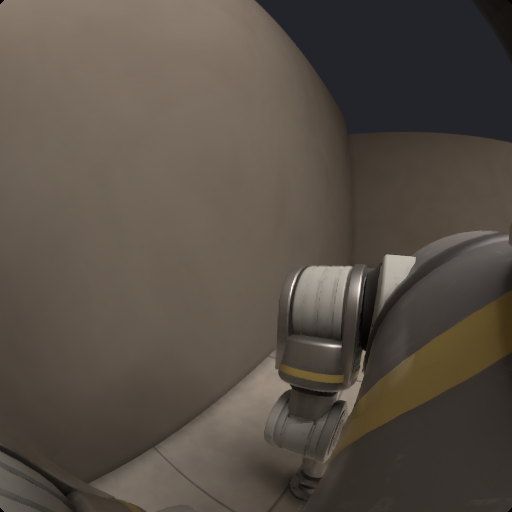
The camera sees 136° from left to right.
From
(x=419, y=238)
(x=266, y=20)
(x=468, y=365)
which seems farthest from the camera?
(x=419, y=238)

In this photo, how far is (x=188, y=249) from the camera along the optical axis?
1.627 feet

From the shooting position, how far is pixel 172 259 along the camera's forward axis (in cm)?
46.0

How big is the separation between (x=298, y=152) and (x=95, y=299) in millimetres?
1018

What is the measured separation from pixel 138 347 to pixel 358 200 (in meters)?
2.488

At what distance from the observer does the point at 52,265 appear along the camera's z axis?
0.244 m

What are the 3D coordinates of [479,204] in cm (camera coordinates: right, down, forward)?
(242.1, -55.8, 139.0)

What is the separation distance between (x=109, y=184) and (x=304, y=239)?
92.5 cm

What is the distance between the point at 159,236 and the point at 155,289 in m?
0.114

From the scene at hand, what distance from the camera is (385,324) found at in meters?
0.124

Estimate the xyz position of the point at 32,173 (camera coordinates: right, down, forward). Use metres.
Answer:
(-0.356, -0.132, 0.193)

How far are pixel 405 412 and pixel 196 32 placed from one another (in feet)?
2.705

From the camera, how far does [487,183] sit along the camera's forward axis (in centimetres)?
127.3

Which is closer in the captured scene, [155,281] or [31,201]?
[31,201]

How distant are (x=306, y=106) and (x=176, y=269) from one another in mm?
1198

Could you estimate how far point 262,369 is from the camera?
0.782 meters

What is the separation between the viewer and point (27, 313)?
20.0 centimetres

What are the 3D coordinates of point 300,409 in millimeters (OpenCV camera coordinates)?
(46, 158, 180)

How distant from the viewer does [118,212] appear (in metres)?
0.344

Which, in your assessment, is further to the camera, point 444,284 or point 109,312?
point 109,312

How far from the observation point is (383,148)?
194.2 centimetres

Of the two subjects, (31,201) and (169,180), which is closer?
(31,201)

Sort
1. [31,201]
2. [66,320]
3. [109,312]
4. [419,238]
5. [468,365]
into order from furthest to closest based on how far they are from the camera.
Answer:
[419,238] → [109,312] → [66,320] → [31,201] → [468,365]
